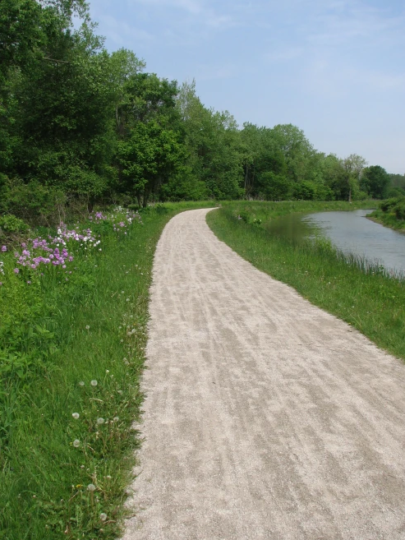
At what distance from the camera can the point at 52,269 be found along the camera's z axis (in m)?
7.57

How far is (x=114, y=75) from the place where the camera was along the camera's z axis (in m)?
25.5

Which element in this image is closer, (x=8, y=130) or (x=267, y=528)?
(x=267, y=528)

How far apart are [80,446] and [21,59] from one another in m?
17.6

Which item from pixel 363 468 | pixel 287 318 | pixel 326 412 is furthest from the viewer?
pixel 287 318

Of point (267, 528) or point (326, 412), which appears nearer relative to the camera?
point (267, 528)

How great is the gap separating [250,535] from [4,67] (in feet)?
62.2

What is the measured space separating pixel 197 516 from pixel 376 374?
2633mm

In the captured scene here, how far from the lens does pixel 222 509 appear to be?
2598 mm

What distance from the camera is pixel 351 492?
2.71 metres

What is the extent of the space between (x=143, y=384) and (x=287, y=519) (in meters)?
2.07

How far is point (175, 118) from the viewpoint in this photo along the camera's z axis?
180 ft

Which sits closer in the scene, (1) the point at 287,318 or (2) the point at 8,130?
(1) the point at 287,318

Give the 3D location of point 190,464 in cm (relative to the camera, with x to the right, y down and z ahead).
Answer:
(-8, 133, 301)

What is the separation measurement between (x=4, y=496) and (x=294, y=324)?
432 centimetres

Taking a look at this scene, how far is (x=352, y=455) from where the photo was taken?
10.1ft

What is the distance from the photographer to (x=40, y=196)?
68.2 feet

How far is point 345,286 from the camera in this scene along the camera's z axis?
8.44 meters

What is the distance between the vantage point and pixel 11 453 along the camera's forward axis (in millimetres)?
3186

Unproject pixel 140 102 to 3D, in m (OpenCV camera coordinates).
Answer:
(-6.65, -18.10, 47.74)

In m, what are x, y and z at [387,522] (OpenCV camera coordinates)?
(1.04, 1.42, 2.47)

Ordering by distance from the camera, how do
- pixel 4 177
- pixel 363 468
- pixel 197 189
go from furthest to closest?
pixel 197 189, pixel 4 177, pixel 363 468

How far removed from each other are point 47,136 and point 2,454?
88.3ft
